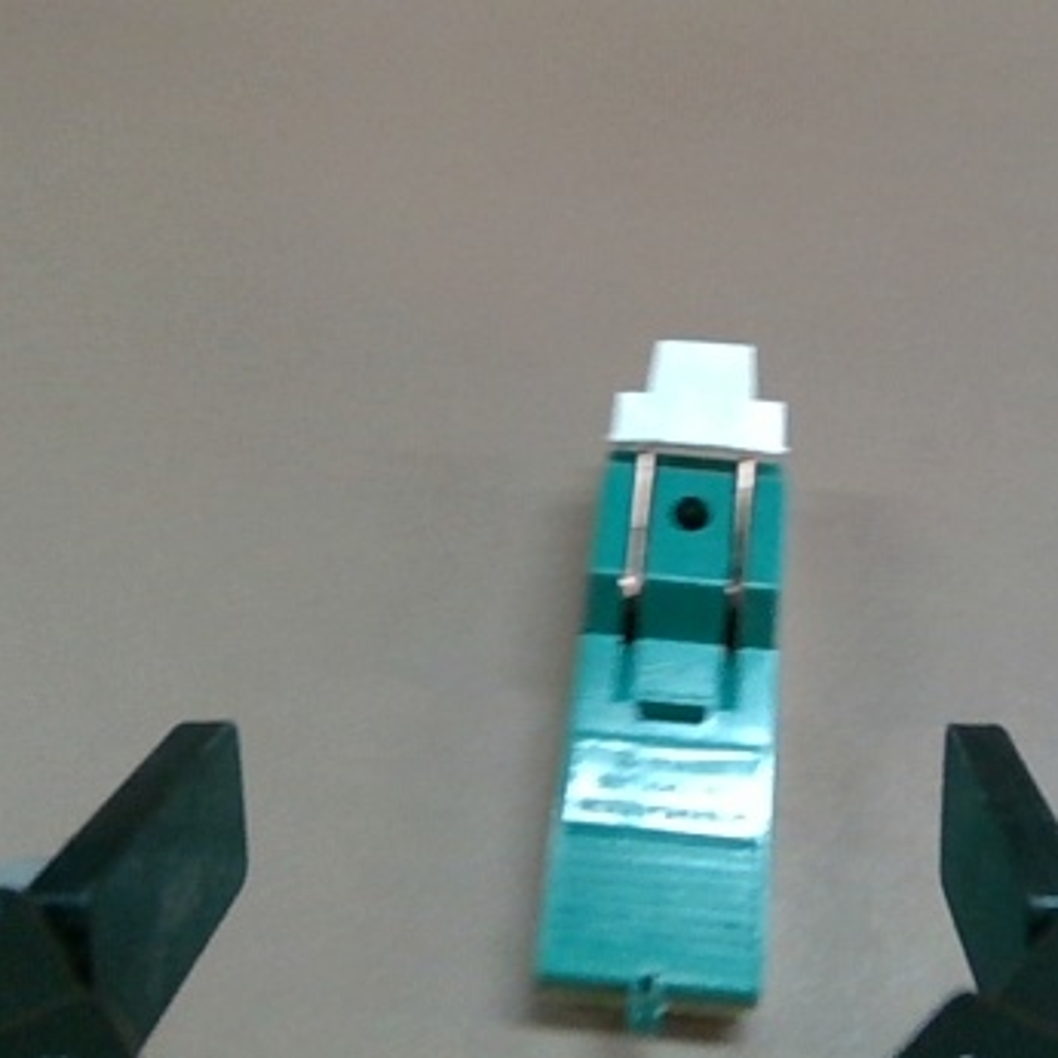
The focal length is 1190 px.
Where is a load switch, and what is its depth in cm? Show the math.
Position in the image: (679, 786)
Endpoints: (573, 677), (778, 694)
Apparent size = sqrt((778 - 573)^2 + (694 - 677)^2) = 206 px
True size: about 4.3 cm
Distance from the camera = focal length * true size / apparent size = 1190 * 4.3 / 206 = 24.8 cm
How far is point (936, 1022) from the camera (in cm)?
8.5
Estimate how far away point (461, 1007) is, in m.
0.24
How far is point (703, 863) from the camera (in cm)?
23.0
